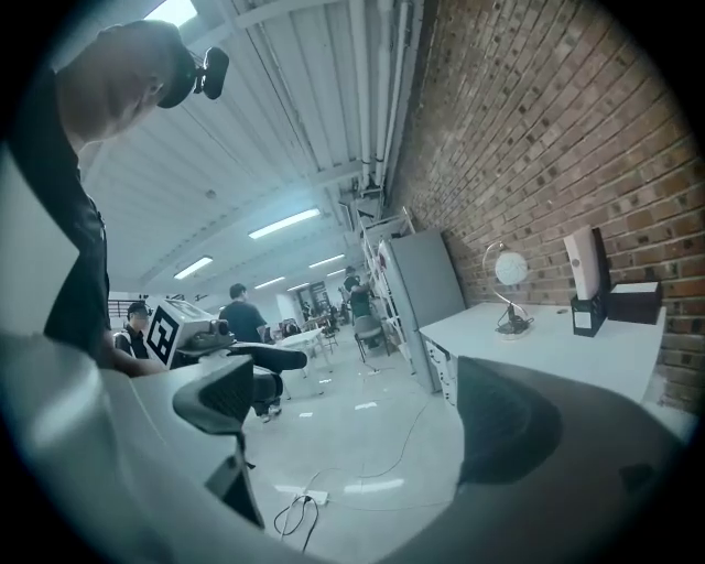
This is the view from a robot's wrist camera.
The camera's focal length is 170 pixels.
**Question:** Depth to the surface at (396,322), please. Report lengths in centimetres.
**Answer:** about 187.3 centimetres

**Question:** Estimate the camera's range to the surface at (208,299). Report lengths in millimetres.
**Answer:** about 3667 millimetres

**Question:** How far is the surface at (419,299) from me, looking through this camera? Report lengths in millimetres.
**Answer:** about 1364 millimetres

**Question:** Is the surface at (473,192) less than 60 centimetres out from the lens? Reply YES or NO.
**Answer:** NO

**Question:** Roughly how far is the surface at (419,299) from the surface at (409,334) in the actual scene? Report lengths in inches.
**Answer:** about 16.3 inches

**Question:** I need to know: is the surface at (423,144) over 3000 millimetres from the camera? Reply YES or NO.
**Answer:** NO

